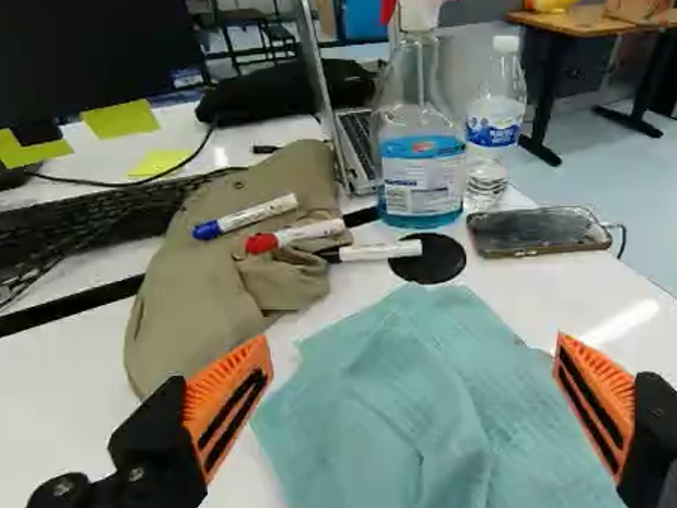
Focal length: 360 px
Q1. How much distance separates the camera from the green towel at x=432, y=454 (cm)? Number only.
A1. 21.9

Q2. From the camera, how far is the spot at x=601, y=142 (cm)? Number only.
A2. 219.6

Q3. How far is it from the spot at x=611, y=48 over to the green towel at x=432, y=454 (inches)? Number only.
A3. 126.9

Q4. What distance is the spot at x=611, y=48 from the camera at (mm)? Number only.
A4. 2276

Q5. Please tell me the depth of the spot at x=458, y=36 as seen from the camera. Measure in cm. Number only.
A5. 200.4

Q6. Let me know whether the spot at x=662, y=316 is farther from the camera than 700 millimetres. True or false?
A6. False.

